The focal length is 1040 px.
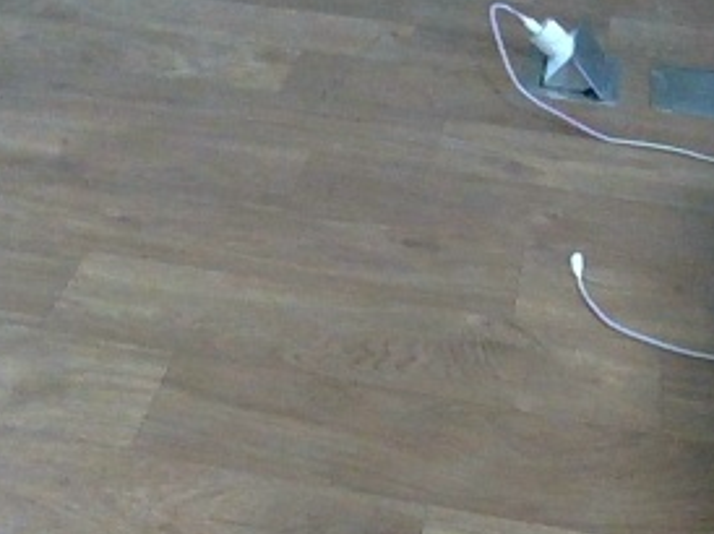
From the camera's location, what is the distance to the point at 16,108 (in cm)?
125.1

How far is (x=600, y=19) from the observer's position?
149.5cm

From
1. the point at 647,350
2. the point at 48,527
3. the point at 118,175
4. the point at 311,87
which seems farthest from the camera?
the point at 311,87

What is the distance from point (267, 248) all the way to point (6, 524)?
39.2 cm

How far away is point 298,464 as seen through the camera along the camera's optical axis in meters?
0.83

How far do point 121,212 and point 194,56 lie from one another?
0.35 m

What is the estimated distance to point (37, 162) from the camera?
1162 millimetres

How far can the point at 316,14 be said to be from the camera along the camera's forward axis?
4.836 feet

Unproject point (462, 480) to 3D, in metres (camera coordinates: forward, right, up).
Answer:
(0.818, 0.085, -0.171)

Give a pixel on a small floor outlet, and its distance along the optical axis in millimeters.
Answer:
[577, 58], 1359 millimeters

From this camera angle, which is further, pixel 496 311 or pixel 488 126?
pixel 488 126

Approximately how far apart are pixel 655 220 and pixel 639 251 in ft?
0.20

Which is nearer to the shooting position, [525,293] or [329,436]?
[329,436]

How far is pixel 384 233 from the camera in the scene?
1.08m

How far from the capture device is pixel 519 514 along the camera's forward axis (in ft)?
2.59

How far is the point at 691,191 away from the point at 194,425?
0.63m

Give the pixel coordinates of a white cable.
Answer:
(663, 345)

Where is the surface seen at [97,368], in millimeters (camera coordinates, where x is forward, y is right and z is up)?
(911, -227, -90)

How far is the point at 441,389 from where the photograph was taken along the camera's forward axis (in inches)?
35.45
